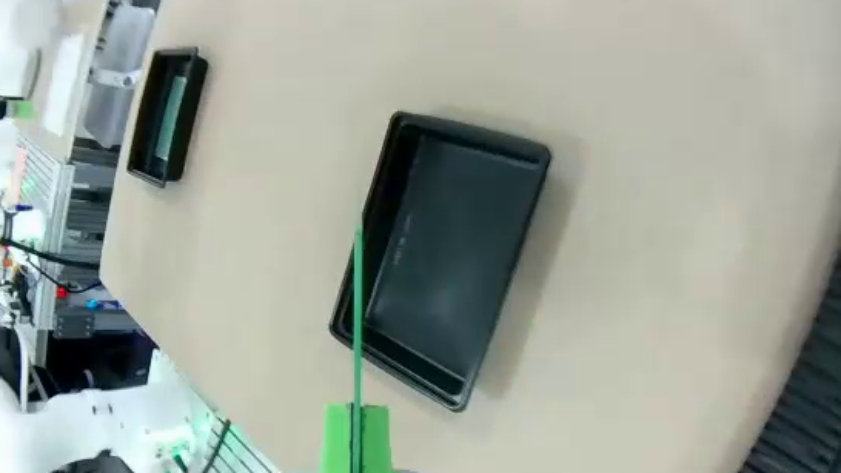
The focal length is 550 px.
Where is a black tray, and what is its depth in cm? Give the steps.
Position in the image: (456, 188)
Edges: (393, 373), (475, 128)
Size in pixels = √((475 - 393)² + (373 - 128)²) = 258 px
Physical size ≈ 18.8 cm
Depth = focal length × physical size / size in pixels = 550 × 18.8 / 258 = 40.1 cm
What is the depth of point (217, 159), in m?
0.641
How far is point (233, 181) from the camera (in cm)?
61.6
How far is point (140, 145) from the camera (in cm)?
76.1
